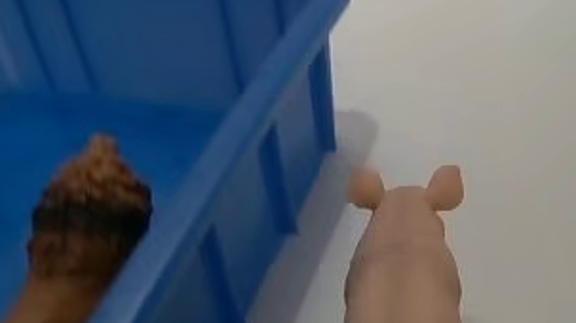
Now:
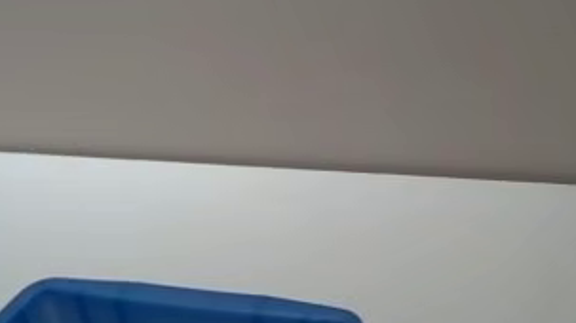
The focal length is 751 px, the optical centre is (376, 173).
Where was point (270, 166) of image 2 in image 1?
out of view
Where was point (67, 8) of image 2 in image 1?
out of view
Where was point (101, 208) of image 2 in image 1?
out of view
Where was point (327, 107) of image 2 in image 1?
out of view
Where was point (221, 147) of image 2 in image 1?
out of view
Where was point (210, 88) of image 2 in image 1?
out of view
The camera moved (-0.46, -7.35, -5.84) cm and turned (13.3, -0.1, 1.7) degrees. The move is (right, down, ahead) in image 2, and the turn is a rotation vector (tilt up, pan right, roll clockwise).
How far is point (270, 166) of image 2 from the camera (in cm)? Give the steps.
Same point in image 1: out of view, so can't triangulate
Depth ~ 64.1 cm
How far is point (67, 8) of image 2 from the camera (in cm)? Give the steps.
Same point in image 1: out of view, so can't triangulate
Depth ~ 61.1 cm
